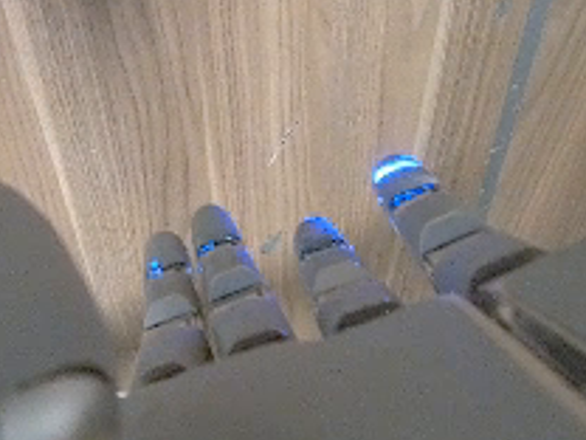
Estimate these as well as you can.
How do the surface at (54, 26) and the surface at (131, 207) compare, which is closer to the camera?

the surface at (54, 26)

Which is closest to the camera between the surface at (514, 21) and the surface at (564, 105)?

the surface at (514, 21)

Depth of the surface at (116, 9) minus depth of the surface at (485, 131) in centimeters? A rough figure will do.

-25 centimetres

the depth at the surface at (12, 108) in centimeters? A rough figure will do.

34 centimetres

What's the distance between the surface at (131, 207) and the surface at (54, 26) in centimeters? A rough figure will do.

15 centimetres

